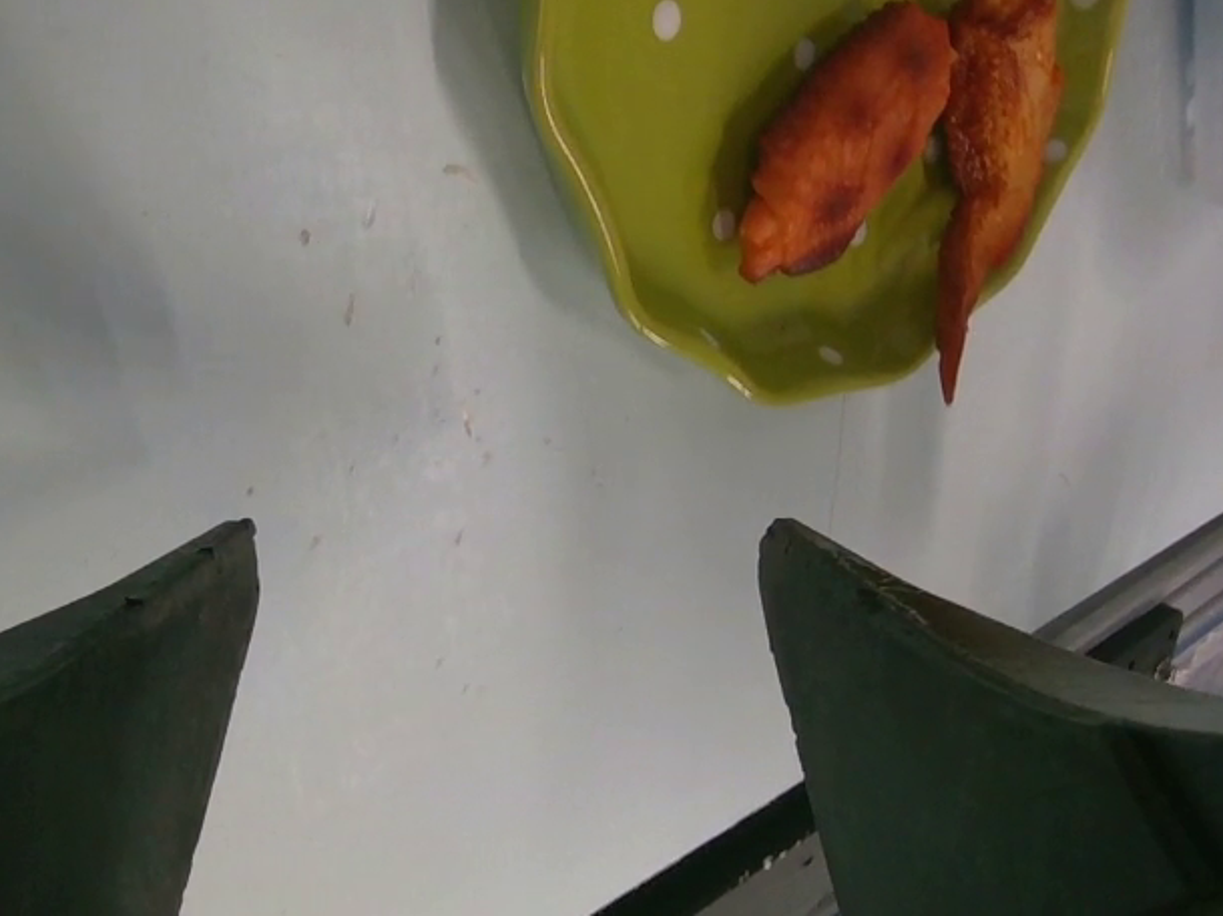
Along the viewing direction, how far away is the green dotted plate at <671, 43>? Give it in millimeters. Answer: 185
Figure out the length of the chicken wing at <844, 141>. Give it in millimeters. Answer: 76
